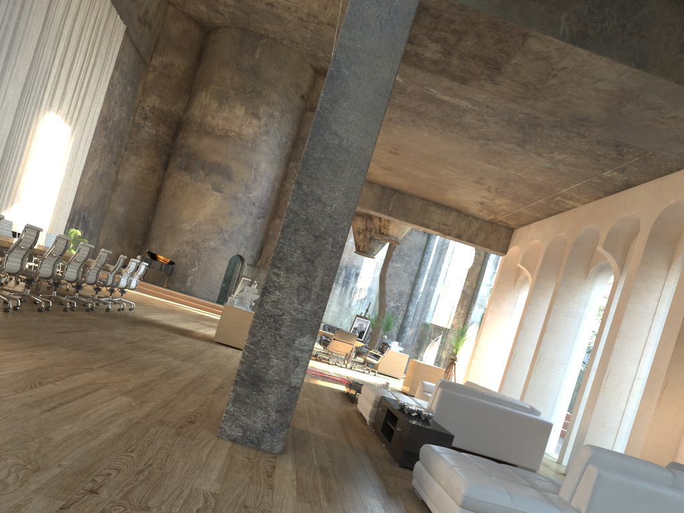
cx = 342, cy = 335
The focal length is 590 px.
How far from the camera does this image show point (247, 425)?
393 cm

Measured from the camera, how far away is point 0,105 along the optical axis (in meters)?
14.4

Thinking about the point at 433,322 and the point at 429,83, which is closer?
the point at 429,83

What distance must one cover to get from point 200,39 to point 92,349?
24.0m

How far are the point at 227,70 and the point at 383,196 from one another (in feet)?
53.2

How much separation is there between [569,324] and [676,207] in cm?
266

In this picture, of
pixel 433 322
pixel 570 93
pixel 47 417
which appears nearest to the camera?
pixel 47 417

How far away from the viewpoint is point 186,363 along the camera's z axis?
6.87 meters

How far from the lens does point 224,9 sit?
75.9 ft

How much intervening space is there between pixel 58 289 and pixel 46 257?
4740 millimetres

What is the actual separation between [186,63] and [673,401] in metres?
25.0

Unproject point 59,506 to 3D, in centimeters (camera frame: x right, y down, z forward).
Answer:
(-105, 64, 218)

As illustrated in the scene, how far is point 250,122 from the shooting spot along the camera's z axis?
80.5ft

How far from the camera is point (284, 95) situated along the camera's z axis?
25078 millimetres

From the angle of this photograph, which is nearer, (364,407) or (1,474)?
(1,474)

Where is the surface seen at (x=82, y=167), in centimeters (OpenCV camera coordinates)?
(-898, -581, 2031)

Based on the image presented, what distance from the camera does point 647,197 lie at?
738 cm

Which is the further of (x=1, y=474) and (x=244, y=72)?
(x=244, y=72)

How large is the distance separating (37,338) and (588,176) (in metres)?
6.97

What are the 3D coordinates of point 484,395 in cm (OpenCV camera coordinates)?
(160, 67, 660)

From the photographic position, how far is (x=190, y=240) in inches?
963

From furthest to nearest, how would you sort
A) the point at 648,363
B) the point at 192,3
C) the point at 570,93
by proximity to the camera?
the point at 192,3, the point at 648,363, the point at 570,93

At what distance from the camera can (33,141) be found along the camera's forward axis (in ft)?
54.2
